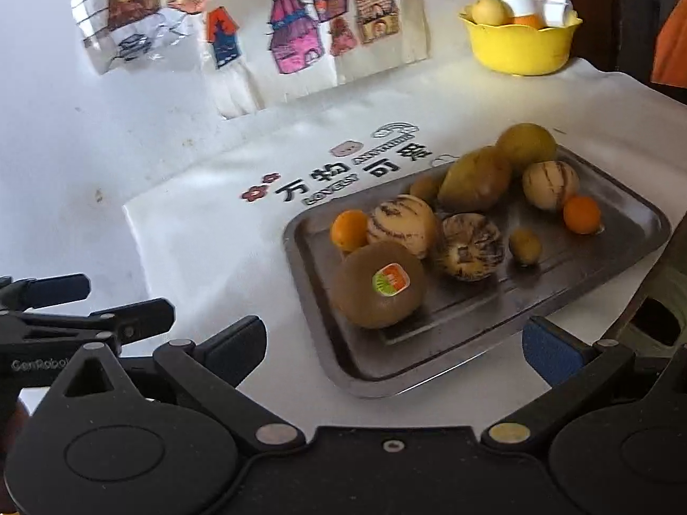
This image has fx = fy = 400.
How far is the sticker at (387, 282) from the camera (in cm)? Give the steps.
True size ~ 2.2 cm
Opposite edges: (376, 291), (404, 271)
Size in the image = sqrt((404 - 376)**2 + (291 - 271)**2) = 34 px
Depth = focal length * true size / size in the image = 400 * 2.2 / 34 = 25.9 cm
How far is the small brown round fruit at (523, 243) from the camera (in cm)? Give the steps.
True size ~ 2.9 cm
Opposite edges: (515, 230), (536, 262)
Size in the image = sqrt((536 - 515)**2 + (262 - 230)**2) = 38 px
Depth = focal length * true size / size in the image = 400 * 2.9 / 38 = 30.5 cm
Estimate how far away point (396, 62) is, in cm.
62.2
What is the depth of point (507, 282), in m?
0.287
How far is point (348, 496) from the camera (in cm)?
4.4
